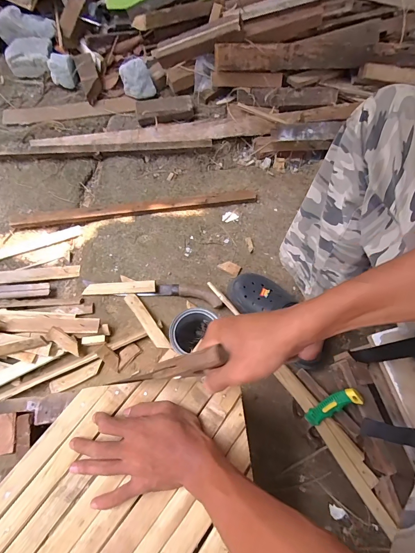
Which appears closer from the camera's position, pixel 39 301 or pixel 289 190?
pixel 39 301

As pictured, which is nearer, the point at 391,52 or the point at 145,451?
the point at 145,451

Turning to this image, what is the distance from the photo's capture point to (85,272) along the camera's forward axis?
32.08 inches

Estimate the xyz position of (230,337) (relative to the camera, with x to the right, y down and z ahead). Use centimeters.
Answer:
(2.3, 6.1, 29.1)

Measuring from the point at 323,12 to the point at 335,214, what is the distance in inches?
32.68

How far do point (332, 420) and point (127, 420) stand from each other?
0.475 metres

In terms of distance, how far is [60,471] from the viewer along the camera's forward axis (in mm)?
377

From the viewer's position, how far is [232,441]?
386mm

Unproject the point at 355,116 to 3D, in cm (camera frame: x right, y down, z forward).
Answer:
(21.8, -22.8, 45.8)

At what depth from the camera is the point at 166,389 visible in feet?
1.378

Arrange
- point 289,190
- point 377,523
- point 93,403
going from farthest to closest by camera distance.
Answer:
1. point 289,190
2. point 377,523
3. point 93,403

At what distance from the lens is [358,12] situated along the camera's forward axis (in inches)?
40.48

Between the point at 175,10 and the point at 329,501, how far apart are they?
1.377 m

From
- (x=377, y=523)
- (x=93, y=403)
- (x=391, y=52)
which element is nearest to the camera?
(x=93, y=403)

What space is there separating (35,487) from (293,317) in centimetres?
38.1

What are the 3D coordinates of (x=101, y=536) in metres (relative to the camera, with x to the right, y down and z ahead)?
(-0.125, 0.313, 0.347)

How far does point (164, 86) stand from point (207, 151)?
273 millimetres

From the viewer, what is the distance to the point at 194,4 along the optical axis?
1.011 metres

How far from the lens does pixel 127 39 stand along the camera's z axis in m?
1.049

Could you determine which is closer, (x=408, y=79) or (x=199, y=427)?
(x=199, y=427)

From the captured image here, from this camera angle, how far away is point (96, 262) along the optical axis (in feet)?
2.700

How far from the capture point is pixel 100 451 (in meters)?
0.359

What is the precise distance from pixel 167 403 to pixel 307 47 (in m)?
1.047
